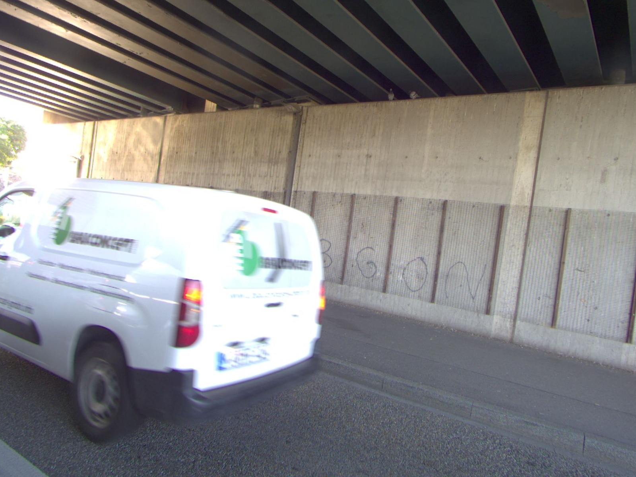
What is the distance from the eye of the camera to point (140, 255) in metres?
2.69

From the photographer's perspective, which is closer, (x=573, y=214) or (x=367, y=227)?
(x=573, y=214)

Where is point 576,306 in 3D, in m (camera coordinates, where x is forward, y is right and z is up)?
(6.50, 4.39, -1.11)

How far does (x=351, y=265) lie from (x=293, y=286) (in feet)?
19.1

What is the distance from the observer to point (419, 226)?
809 cm

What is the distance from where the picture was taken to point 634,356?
237 inches

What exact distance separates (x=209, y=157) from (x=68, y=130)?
8531 millimetres

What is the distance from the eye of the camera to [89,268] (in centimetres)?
289

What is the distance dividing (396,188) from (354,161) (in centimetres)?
124

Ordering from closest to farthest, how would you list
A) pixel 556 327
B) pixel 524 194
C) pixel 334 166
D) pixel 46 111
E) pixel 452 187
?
pixel 556 327
pixel 524 194
pixel 452 187
pixel 334 166
pixel 46 111

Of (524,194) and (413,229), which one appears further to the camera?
(413,229)

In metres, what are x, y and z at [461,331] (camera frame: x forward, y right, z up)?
(7.43, 2.78, -1.73)

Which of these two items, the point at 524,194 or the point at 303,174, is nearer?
the point at 524,194

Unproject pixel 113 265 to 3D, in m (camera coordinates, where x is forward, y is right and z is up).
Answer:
(2.78, -1.42, -0.18)

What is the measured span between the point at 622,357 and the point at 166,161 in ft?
41.2

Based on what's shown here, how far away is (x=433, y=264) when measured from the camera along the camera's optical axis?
25.8ft

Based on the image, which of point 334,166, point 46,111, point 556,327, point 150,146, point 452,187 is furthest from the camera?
point 46,111

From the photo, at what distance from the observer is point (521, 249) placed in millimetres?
7062

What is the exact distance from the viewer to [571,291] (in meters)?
6.56

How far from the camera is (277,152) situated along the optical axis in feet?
33.8

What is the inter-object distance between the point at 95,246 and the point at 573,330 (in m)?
7.07

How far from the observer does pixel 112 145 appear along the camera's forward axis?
572 inches

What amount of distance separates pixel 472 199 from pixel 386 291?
8.20ft
